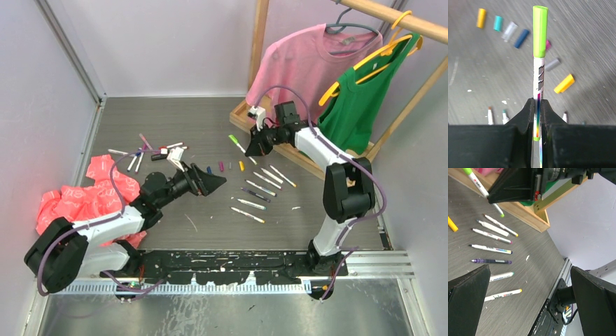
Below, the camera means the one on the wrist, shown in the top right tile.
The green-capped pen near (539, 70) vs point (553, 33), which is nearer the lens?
the green-capped pen near (539, 70)
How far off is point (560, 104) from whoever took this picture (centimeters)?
25 cm
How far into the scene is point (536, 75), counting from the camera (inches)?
5 in
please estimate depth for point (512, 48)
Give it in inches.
12 in
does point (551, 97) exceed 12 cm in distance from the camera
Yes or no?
yes
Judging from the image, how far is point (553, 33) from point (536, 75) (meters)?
0.16 m
